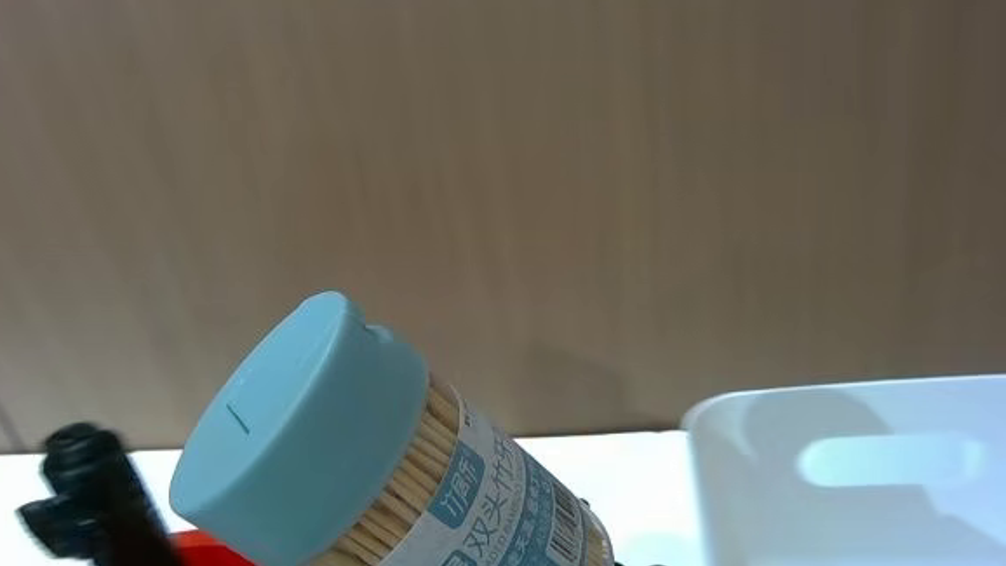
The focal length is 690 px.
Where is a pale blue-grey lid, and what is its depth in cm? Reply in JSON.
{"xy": [303, 436], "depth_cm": 9.7}
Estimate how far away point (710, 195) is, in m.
0.390
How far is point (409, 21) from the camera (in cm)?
37.6
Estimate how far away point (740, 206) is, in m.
0.389
